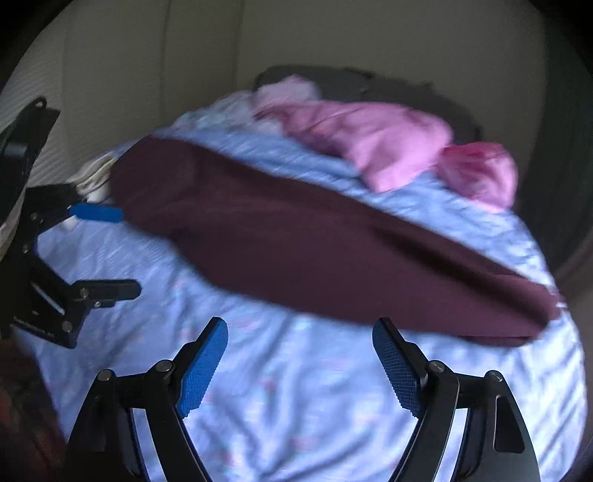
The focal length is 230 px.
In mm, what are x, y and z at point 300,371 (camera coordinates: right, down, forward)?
(1, 111, 200)

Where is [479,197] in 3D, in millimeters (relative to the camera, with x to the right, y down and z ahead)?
(505, -161, 483)

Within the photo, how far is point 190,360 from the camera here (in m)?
0.074

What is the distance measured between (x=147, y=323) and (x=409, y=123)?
715 millimetres

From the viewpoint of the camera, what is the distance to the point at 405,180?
1.518ft

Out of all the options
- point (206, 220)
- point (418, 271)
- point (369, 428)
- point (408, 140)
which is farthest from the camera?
point (408, 140)

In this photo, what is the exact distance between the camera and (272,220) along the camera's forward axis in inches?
11.50

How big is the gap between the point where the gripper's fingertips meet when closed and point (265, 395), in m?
0.110

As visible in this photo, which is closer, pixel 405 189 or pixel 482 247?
pixel 482 247

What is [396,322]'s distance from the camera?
9.32 inches

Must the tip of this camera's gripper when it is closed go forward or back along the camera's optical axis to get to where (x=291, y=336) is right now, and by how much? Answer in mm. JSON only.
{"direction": "forward", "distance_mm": 95}

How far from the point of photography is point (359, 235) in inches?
11.61

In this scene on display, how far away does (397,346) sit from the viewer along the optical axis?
0.276ft

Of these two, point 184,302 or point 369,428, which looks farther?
point 184,302

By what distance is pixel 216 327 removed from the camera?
0.100m

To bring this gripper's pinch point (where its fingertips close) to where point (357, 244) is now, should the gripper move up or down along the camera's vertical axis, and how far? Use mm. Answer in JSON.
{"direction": "up", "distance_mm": 49}

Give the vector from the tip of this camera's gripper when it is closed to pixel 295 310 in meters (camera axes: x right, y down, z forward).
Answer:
(-0.005, 0.024, 0.116)

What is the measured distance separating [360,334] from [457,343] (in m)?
0.135

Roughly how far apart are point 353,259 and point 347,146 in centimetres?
34.0

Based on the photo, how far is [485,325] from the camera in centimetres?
21.2

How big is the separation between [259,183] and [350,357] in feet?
0.961

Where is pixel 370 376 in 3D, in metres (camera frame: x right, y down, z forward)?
(0.071, 0.121, 0.199)

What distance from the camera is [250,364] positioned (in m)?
0.200

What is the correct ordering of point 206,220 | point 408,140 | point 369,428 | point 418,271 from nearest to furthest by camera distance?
point 369,428 → point 418,271 → point 206,220 → point 408,140

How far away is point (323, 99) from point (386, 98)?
1.519 feet

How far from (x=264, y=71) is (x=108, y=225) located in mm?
1940

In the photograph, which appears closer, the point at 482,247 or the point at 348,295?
the point at 348,295
